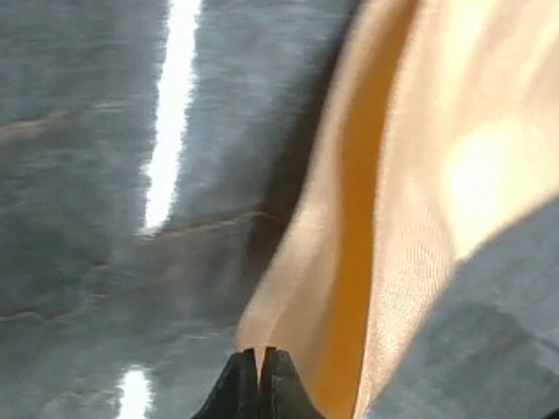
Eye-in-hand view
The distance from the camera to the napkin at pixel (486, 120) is 0.227 meters.
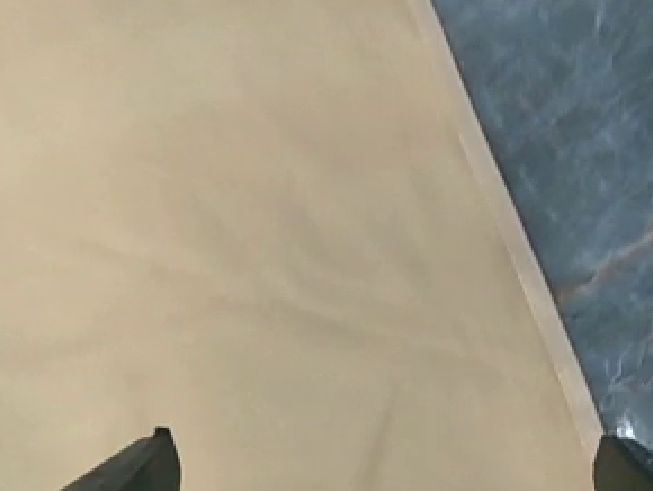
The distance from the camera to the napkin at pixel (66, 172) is 0.350 meters.
